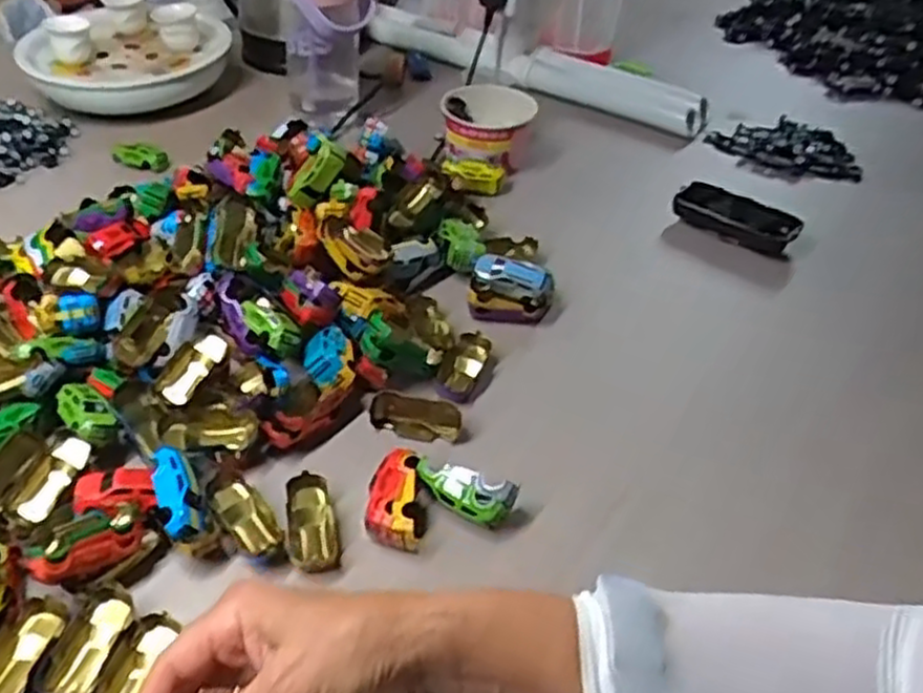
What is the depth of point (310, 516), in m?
0.492
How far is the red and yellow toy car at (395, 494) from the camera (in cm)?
50.6
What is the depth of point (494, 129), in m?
0.778
